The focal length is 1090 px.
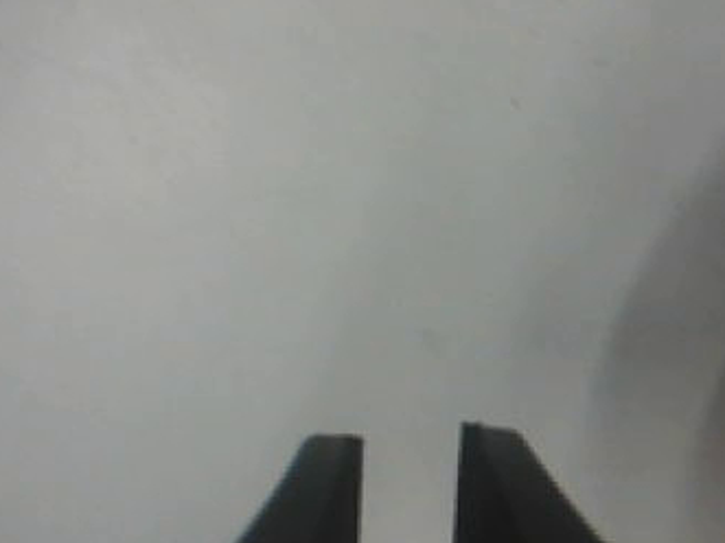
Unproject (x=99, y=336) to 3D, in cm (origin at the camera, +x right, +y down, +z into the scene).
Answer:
(-5.3, 1.3, 22.5)

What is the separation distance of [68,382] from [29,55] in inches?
2.60

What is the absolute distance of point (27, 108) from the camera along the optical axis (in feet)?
0.717

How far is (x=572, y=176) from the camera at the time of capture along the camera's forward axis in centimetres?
21.0

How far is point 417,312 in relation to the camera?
0.714 feet

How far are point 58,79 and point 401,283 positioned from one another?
0.079 m

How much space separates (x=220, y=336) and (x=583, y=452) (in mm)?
77

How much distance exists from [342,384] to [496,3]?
8.1 centimetres

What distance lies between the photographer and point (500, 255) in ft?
0.701

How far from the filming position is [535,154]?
0.689 feet

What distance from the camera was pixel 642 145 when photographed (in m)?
0.207

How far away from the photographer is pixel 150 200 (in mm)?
220

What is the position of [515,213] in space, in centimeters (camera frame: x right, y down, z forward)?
(3.0, -1.1, 21.2)

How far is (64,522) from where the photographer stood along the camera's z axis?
9.18 inches

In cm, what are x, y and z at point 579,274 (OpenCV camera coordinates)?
(4.3, 0.1, 21.3)

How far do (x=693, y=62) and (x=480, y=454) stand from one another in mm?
121

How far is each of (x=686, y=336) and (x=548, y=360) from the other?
2.7 cm

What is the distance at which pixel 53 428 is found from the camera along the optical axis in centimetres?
23.0
